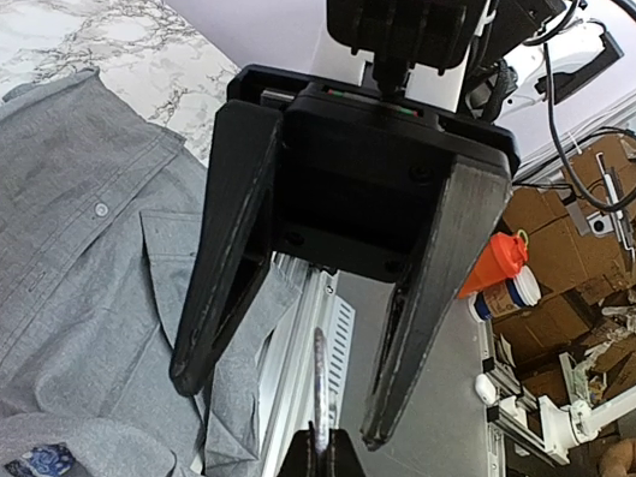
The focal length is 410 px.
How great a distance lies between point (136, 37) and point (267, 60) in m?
0.24

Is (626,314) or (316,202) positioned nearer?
(316,202)

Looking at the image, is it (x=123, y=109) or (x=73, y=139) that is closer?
(x=73, y=139)

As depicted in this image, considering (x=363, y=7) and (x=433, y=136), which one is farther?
(x=433, y=136)

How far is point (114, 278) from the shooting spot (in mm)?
286

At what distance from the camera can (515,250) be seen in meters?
0.71

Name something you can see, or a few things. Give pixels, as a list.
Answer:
- brooch (320, 376)

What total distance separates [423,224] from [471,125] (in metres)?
0.04

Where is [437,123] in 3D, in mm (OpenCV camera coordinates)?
(37, -36, 118)

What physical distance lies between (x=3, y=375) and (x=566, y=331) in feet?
10.34

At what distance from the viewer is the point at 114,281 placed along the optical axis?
0.932 feet

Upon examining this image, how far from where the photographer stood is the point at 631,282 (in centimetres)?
234.4

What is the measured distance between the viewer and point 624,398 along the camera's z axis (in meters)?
0.71

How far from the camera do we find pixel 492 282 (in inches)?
29.45

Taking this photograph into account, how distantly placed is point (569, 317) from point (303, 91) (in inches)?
118.40

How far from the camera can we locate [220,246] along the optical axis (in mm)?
98

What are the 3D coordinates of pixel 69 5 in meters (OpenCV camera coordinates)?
(-0.324, -0.302, 0.399)

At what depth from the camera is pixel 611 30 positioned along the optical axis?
19.51 inches
